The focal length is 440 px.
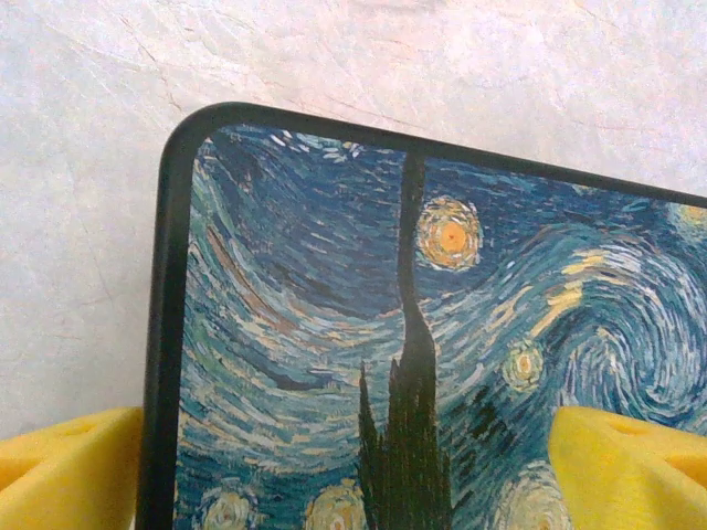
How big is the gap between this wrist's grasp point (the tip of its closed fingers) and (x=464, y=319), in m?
0.034

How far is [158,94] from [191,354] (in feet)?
0.386

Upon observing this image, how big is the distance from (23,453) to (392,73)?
7.21 inches

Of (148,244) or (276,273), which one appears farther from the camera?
(148,244)

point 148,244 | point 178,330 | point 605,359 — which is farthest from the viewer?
point 148,244

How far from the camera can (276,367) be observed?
7.9 cm

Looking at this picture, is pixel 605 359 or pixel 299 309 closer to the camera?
pixel 299 309

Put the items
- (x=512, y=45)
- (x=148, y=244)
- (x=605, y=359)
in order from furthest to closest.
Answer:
1. (x=512, y=45)
2. (x=148, y=244)
3. (x=605, y=359)

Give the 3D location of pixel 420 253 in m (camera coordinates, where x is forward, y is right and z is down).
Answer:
(0.092, 0.015, -0.003)

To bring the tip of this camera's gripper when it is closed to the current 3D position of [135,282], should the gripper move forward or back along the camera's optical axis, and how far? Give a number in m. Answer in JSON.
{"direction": "forward", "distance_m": 0.054}

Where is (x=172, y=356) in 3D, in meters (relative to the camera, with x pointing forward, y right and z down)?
(0.072, -0.029, 0.015)

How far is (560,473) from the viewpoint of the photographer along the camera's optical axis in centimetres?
9.0

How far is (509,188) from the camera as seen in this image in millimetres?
102

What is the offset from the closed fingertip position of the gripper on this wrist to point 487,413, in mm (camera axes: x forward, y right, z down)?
(4, 31, -2)

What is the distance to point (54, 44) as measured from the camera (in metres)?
0.141

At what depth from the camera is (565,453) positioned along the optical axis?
0.290 feet

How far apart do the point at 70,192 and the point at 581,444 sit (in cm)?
15.9

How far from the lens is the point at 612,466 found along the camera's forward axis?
0.073 metres

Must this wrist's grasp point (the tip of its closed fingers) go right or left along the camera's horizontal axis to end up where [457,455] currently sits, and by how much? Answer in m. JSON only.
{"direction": "right", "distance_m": 0.023}

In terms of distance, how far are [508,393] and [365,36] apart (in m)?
0.159

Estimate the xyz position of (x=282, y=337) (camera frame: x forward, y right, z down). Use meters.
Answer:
(0.080, -0.012, 0.013)

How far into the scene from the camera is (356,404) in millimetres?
84

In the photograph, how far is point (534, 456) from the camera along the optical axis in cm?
10.1

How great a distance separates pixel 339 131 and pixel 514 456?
82 mm

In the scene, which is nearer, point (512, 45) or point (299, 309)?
point (299, 309)

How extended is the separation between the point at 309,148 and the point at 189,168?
0.89 inches

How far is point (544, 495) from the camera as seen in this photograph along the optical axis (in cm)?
10.2
